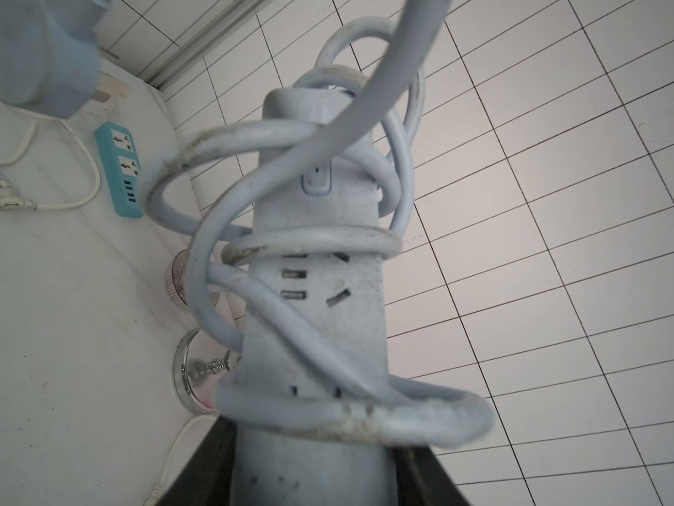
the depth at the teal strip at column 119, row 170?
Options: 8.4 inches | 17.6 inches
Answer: 17.6 inches
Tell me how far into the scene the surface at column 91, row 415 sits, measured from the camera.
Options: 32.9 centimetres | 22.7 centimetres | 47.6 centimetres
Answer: 32.9 centimetres
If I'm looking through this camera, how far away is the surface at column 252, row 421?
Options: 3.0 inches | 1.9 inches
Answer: 3.0 inches
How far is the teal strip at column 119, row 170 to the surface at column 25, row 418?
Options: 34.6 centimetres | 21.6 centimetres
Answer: 34.6 centimetres
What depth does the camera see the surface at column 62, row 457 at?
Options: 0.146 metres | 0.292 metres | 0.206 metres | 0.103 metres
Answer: 0.292 metres
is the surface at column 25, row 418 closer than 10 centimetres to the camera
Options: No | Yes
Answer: No
